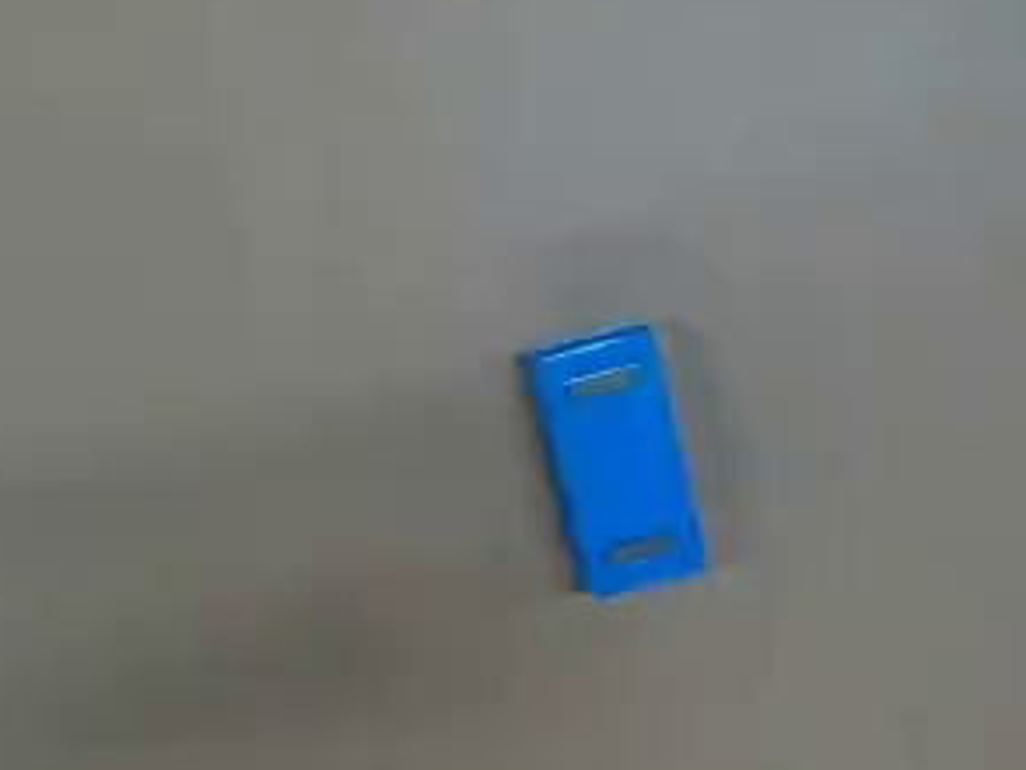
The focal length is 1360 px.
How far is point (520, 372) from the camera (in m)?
0.59
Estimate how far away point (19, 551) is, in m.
0.61
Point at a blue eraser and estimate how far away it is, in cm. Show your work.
Pixel: (600, 386)
Edge pixels: (588, 339), (649, 587)
Apparent span = sqrt((649 - 588)^2 + (587 - 339)^2) = 255 px
Actual span ≈ 10.8 cm
Distance from the camera = focal length * actual span / apparent span = 1360 * 10.8 / 255 = 57.6 cm
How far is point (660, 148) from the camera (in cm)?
57.6
